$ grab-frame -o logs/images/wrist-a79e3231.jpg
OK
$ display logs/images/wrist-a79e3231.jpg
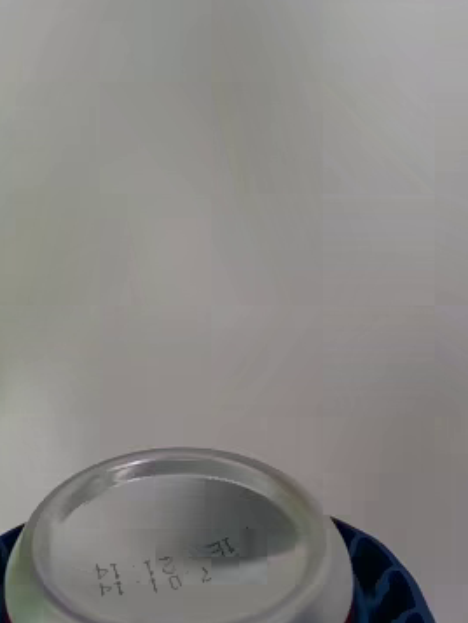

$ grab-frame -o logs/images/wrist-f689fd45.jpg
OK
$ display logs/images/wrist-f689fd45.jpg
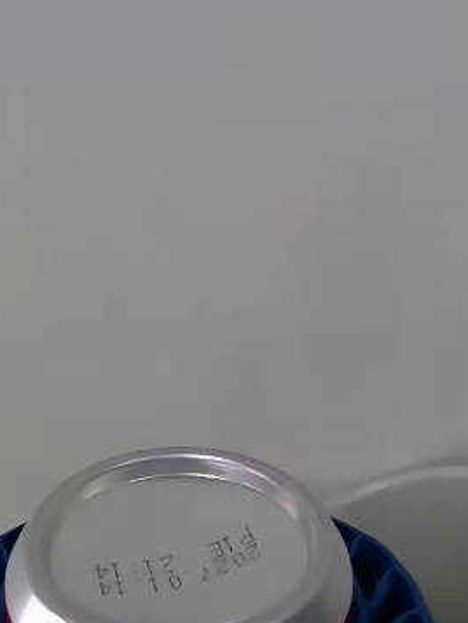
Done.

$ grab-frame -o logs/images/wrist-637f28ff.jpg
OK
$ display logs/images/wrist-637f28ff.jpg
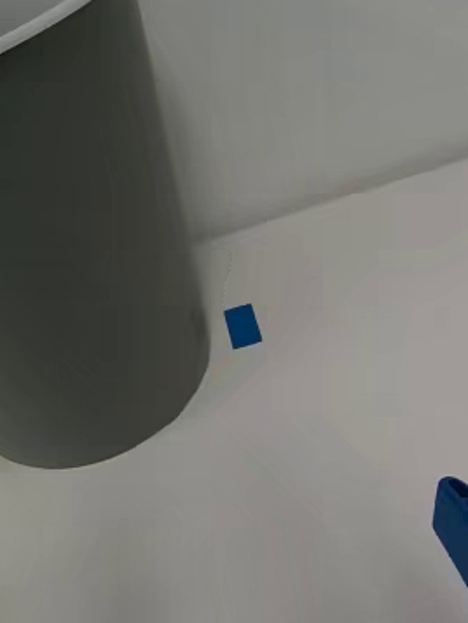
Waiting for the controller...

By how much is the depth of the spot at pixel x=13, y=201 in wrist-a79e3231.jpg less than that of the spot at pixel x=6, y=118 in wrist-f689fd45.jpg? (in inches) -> 1.5
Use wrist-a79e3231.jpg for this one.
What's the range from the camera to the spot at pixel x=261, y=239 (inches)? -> 8.5
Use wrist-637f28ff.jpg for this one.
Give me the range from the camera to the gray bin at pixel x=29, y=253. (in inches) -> 11.0
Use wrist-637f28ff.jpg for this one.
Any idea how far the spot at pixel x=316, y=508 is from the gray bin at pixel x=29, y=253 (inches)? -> 7.0
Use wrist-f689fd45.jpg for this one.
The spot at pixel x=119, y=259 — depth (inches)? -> 11.5
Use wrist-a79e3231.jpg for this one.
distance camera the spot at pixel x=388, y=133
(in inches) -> 8.2
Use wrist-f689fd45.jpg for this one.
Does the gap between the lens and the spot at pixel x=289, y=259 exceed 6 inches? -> Yes
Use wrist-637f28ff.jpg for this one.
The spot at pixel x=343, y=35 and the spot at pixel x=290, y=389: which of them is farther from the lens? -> spot at pixel x=343, y=35
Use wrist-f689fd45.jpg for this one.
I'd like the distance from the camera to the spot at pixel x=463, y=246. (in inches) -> 11.4
